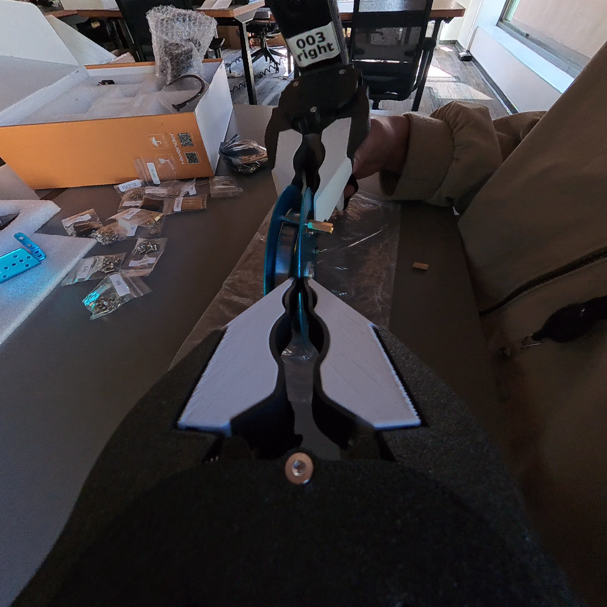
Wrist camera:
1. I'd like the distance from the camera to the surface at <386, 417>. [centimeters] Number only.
6.5
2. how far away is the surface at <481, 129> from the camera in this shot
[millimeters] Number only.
285
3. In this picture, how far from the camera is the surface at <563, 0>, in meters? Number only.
2.181
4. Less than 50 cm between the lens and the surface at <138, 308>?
Yes.
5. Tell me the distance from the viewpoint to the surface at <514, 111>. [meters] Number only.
2.506
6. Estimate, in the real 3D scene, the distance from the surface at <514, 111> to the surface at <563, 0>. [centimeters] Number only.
79.1
